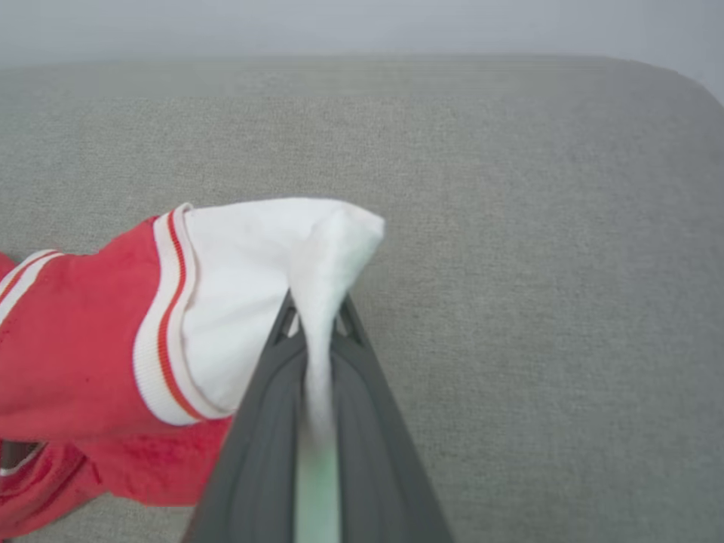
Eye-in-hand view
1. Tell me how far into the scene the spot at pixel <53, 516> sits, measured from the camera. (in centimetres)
approximately 15.8 centimetres
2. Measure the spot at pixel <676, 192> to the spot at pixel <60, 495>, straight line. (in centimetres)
approximately 42.0 centimetres
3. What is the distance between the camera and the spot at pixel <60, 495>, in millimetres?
approximately 156 millimetres
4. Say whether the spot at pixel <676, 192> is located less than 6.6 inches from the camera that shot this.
nope
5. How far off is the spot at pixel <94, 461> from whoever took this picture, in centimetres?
approximately 15.6 centimetres
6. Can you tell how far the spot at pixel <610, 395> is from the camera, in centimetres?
approximately 20.8 centimetres
